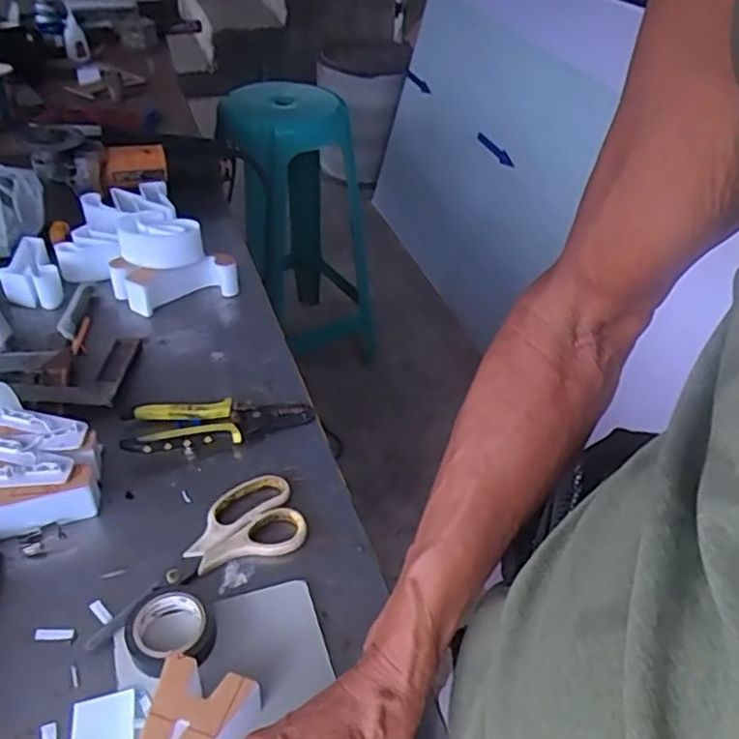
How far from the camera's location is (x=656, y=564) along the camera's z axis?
243mm

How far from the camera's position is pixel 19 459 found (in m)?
0.54

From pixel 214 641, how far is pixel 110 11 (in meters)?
1.50

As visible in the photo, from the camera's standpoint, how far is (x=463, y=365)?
1931 mm

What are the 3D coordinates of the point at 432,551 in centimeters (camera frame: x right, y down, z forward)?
(3.6, 10.3, 38.6)

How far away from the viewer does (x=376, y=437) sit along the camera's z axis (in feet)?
5.54

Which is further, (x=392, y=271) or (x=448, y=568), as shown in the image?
(x=392, y=271)

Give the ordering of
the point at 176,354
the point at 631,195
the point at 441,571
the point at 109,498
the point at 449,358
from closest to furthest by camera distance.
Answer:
the point at 631,195, the point at 441,571, the point at 109,498, the point at 176,354, the point at 449,358

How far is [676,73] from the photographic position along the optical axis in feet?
0.88

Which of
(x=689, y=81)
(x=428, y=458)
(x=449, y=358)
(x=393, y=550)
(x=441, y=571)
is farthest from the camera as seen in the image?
(x=449, y=358)

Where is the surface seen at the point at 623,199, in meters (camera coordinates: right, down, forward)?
(0.117, -0.078, 0.315)

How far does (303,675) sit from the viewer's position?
0.47 meters

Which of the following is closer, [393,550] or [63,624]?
[63,624]

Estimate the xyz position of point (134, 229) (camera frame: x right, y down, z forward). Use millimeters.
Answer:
(-260, -155, 760)

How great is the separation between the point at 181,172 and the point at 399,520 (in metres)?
0.86

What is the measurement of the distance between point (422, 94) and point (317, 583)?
220.6 cm

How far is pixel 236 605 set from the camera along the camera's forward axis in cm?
50.4

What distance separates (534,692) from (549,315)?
0.684ft

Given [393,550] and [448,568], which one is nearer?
[448,568]

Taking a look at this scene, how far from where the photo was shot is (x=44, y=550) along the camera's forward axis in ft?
1.76

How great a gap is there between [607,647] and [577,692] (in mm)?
20

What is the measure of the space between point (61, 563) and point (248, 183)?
0.78 metres

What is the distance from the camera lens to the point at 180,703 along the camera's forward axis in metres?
0.41
